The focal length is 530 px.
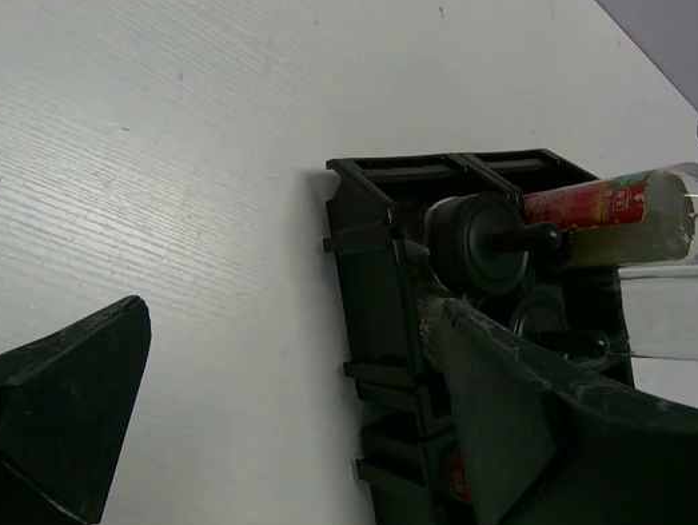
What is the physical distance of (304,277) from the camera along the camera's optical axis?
0.36m

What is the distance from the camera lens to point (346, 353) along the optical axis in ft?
1.25

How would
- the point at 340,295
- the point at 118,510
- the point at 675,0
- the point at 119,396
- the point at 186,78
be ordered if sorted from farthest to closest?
1. the point at 675,0
2. the point at 340,295
3. the point at 186,78
4. the point at 118,510
5. the point at 119,396

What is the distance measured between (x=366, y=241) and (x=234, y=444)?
0.497 ft

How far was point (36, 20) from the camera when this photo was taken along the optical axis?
10.74 inches

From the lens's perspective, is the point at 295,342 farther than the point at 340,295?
No

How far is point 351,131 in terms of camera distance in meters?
0.40

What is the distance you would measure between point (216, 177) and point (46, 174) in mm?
100

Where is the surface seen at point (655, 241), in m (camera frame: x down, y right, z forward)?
(-0.013, 0.190, 0.337)

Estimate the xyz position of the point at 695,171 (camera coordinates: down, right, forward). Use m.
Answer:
(-0.057, 0.217, 0.340)

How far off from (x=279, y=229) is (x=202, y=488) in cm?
16.9

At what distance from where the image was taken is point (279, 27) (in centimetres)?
36.5

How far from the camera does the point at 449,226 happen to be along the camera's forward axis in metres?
0.30

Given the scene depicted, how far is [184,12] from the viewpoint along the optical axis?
32.4 centimetres

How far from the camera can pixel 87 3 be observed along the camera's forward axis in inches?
11.39

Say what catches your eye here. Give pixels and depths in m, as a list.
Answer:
- black-lidded jar [482,245]: 0.303 m
- red-labelled bottle [602,205]: 0.352 m
- tray [375,258]: 0.328 m

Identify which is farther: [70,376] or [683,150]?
[683,150]

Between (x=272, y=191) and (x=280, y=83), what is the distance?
7.8 centimetres
